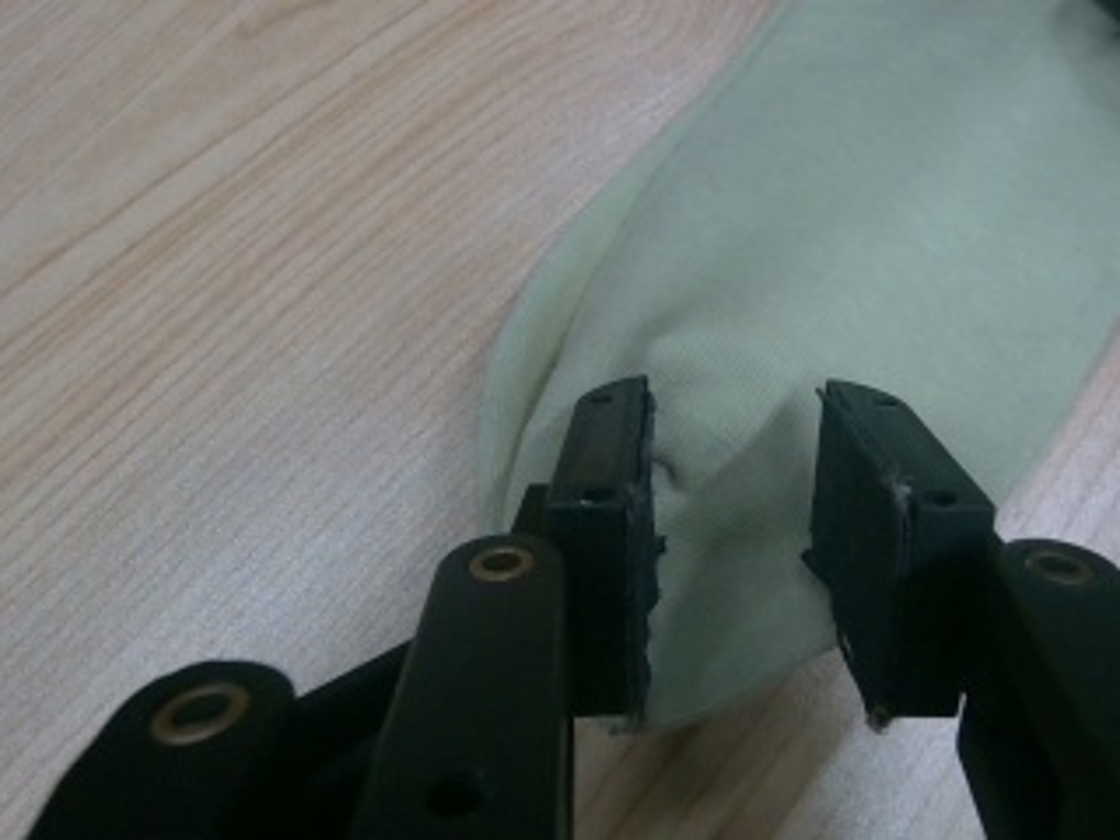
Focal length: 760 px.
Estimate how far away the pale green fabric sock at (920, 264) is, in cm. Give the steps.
Actual size: about 8.0 cm
Opposite edges: (728, 79), (1068, 407)
Apparent size = sqrt((1068 - 728)^2 + (407 - 79)^2) = 472 px
Distance = focal length * actual size / apparent size = 760 * 8.0 / 472 = 12.9 cm
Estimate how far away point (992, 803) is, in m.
0.068
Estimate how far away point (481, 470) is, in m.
0.115
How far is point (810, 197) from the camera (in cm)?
11.3
